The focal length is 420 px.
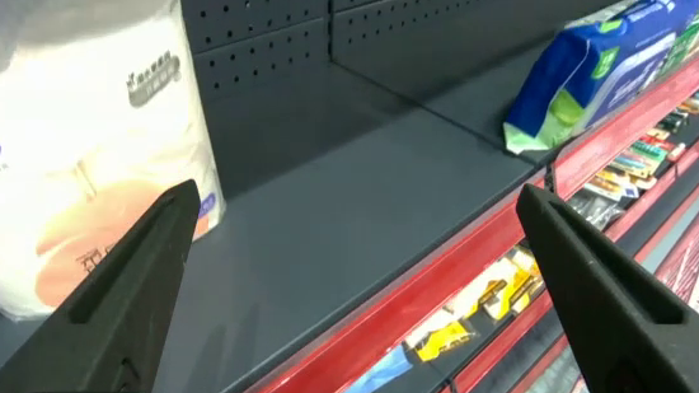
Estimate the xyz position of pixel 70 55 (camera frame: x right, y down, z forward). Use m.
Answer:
(-0.126, -0.064, 0.185)

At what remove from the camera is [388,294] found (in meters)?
0.276

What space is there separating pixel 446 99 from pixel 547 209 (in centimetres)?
36.5

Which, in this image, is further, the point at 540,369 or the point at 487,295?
the point at 540,369

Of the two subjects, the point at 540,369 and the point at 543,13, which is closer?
the point at 543,13

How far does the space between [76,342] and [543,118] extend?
1.250 feet

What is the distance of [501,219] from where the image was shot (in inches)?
13.42

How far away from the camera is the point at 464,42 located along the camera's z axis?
22.93 inches

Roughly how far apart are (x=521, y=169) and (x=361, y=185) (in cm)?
14.0

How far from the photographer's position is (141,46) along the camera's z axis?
20.6cm

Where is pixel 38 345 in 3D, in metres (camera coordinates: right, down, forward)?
(-0.053, 0.026, 0.068)

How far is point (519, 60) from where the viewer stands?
53.1 centimetres

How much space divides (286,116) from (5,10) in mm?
263

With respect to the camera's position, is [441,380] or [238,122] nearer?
[238,122]

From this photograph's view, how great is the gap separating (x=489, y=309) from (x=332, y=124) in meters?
0.470

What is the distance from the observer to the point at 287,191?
0.346 metres

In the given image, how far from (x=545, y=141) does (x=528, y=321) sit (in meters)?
0.462

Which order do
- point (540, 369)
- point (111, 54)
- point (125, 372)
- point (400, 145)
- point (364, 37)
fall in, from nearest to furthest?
point (125, 372) < point (111, 54) < point (400, 145) < point (364, 37) < point (540, 369)

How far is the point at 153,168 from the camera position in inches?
9.68

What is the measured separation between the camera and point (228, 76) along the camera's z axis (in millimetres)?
459

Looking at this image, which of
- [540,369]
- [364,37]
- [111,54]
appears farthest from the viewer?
[540,369]

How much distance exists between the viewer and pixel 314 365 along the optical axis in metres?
0.245

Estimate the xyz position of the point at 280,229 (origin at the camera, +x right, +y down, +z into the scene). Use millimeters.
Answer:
(-52, 25, 313)
